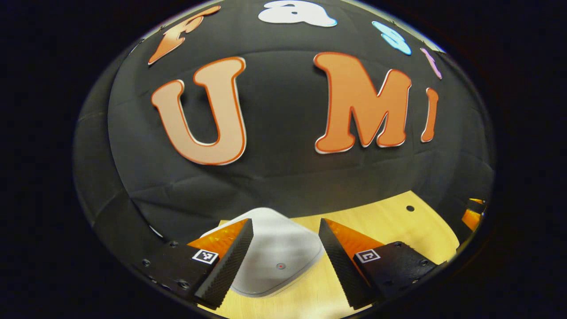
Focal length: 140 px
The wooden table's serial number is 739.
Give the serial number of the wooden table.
The wooden table's serial number is 739.
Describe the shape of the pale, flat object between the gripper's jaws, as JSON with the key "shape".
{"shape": "rounded square"}
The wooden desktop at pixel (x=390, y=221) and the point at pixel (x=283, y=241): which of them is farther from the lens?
The wooden desktop.
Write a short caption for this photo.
Gripper below colourful wall letters
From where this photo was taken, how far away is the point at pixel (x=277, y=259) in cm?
Around 20.8 cm.
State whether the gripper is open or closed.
The gripper is open.
